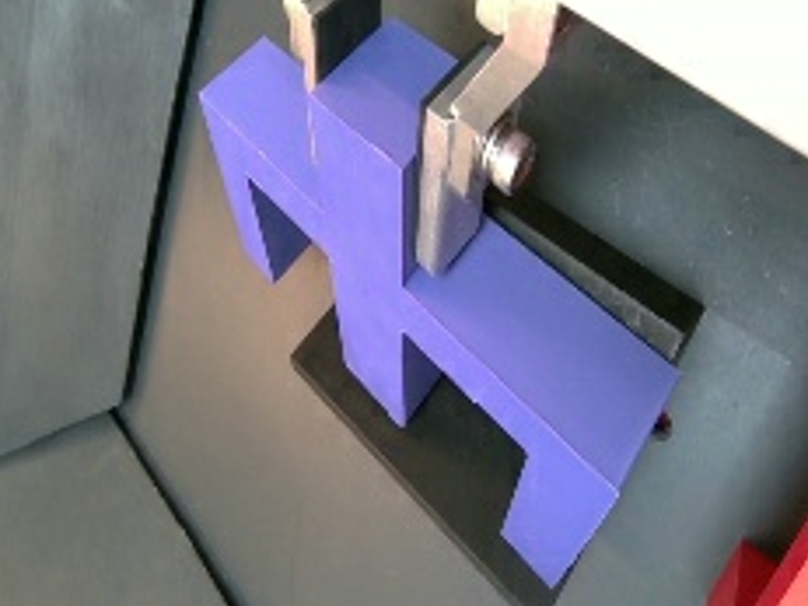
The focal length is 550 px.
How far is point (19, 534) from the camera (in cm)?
35.7
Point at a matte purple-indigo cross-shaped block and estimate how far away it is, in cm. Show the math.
Location: (334, 166)
Edges: (252, 47), (628, 472)
Apparent size = √((628 - 252)² + (472 - 47)²) = 567 px
Actual size ≈ 15.6 cm
Distance from the camera = focal length × actual size / apparent size = 550 × 15.6 / 567 = 15.1 cm
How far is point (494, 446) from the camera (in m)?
0.20
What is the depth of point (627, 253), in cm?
18.1
